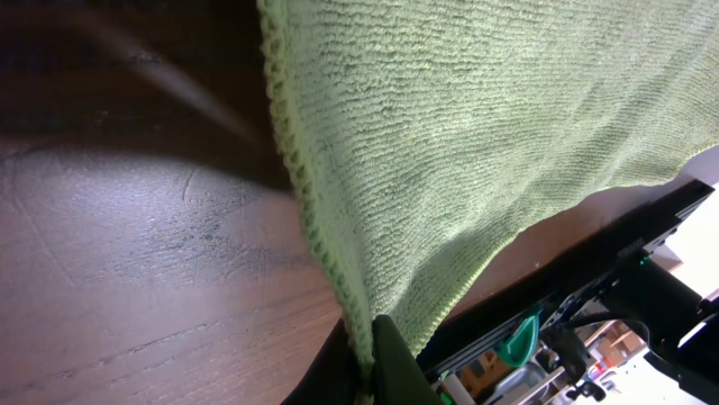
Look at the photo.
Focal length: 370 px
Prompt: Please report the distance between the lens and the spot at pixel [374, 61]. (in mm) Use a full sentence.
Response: In camera coordinates, the spot at pixel [374, 61] has a depth of 82 millimeters.

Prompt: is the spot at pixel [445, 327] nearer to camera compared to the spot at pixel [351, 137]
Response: no

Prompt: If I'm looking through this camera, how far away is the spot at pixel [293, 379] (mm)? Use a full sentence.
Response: The distance between the lens and the spot at pixel [293, 379] is 193 millimeters.

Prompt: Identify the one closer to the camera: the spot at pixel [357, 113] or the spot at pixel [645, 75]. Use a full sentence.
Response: Measured from the camera, the closer of the spot at pixel [357, 113] and the spot at pixel [645, 75] is the spot at pixel [357, 113].

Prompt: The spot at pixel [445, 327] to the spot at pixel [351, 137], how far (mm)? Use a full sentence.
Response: A straight line from the spot at pixel [445, 327] to the spot at pixel [351, 137] would be 191 millimeters long.

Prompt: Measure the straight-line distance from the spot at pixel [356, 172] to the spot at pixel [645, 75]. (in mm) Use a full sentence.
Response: The distance of the spot at pixel [356, 172] from the spot at pixel [645, 75] is about 157 millimeters.

